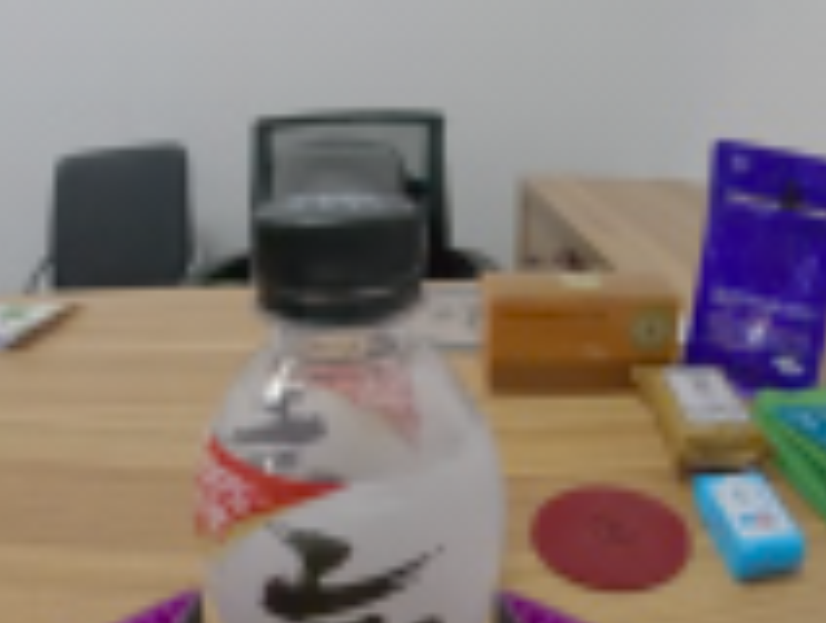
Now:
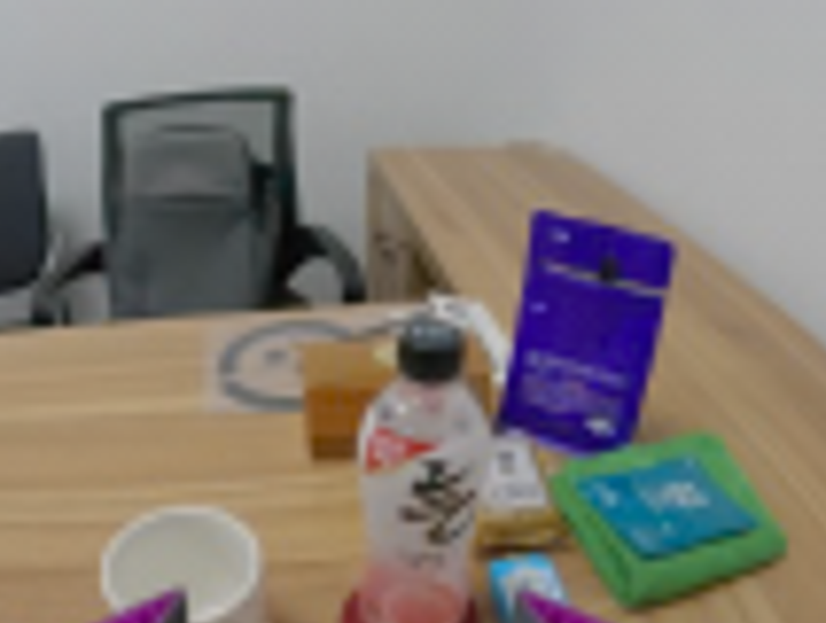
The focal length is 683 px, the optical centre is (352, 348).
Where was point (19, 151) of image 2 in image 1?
[165, 165]
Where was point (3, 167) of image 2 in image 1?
[148, 178]
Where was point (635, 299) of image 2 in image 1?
[818, 225]
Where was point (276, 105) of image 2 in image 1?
[429, 127]
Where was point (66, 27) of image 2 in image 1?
[215, 47]
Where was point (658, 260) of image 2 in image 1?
out of view
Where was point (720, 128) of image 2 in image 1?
out of view
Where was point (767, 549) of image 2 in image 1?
out of view
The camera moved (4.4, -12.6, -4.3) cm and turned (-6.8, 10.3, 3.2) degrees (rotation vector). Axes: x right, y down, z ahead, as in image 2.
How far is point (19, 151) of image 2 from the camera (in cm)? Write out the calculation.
In image 1: (165, 165)
Lens distortion: too large to triangulate
Depth ≈ 142.2 cm
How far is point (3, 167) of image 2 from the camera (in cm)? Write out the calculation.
In image 1: (148, 178)
Lens distortion: too large to triangulate
Depth ≈ 142.7 cm
